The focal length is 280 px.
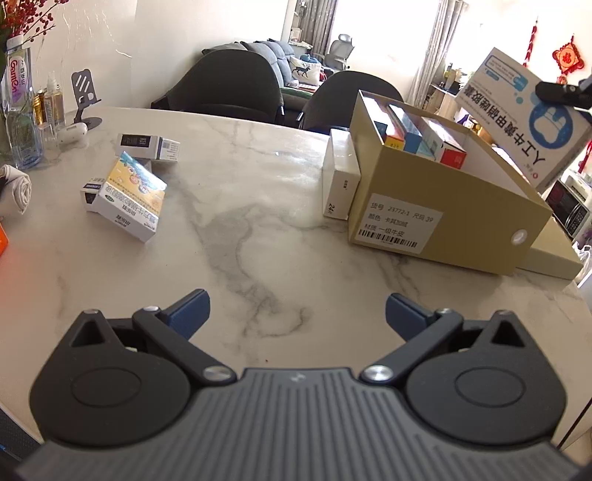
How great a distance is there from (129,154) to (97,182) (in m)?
0.054

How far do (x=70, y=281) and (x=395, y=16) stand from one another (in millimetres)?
5183

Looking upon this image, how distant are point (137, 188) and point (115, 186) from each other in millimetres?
29

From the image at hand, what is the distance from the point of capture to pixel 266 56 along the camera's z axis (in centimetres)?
182.3

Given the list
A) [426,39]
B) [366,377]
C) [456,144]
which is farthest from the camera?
[426,39]

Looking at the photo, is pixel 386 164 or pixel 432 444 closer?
pixel 432 444

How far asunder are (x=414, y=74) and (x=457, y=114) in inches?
43.69

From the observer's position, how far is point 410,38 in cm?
360.7

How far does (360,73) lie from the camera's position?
98.7 cm

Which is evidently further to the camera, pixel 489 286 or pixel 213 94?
pixel 213 94

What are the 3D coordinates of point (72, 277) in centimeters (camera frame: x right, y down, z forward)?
(-21.1, 4.6, 19.2)

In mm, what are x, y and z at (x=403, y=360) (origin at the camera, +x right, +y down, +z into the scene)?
(29, 36, 65)

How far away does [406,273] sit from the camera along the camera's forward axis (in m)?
0.284

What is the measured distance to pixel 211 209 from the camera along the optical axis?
0.306 metres

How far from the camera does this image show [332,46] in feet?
12.163

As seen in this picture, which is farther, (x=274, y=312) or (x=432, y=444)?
(x=274, y=312)

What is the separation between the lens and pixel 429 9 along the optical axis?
3181 mm

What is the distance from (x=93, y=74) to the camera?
523mm

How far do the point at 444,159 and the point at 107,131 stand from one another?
1.943ft

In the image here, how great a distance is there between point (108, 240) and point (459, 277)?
0.400 meters

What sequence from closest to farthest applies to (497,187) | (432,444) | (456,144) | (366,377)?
(432,444) < (366,377) < (497,187) < (456,144)

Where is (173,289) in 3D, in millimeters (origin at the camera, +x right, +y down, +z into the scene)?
(-106, 52, 216)

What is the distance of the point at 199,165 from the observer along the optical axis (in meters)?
0.374
